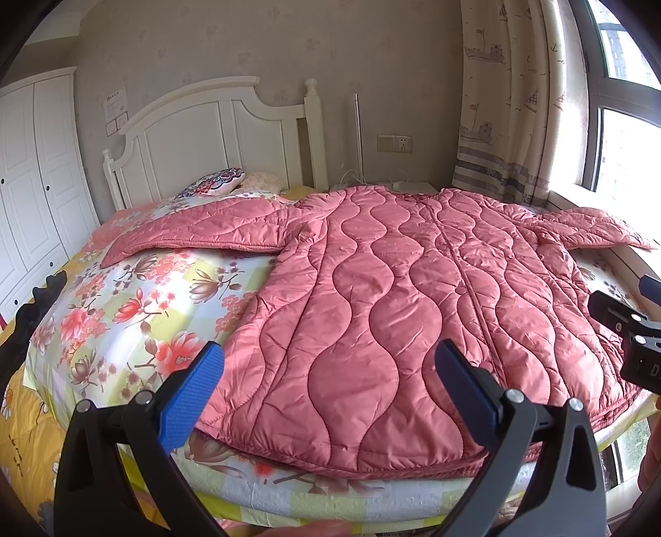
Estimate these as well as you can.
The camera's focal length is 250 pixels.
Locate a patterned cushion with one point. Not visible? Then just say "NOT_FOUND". <213, 184>
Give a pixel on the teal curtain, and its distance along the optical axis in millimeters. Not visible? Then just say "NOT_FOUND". NOT_FOUND
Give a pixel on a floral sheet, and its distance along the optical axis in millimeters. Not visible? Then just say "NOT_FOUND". <136, 305>, 310 mm
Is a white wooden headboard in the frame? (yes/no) yes
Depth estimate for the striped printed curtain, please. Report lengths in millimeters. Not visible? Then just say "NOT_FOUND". about 658 mm
